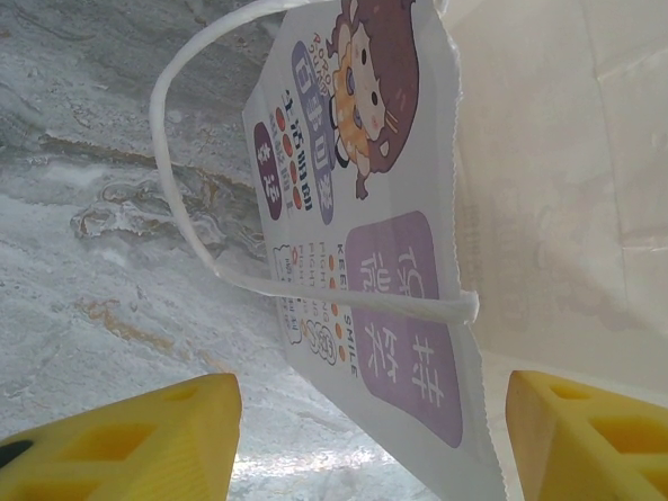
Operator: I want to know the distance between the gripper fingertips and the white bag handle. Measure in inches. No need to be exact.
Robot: 1
